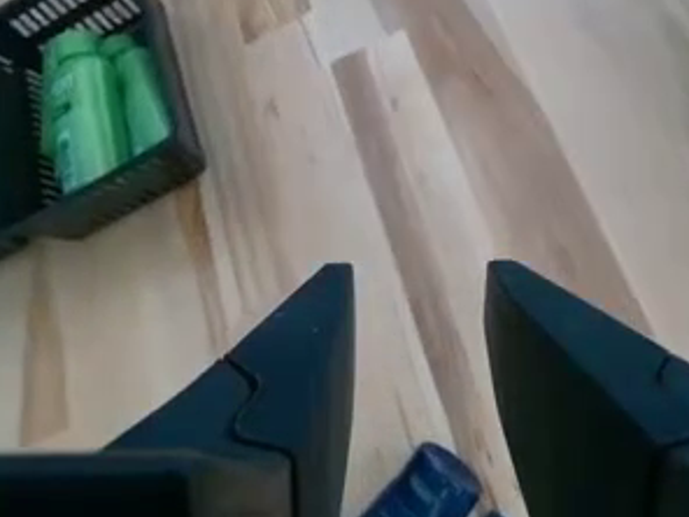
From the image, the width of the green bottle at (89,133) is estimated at 40 mm.
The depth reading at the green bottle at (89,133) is 385 mm.
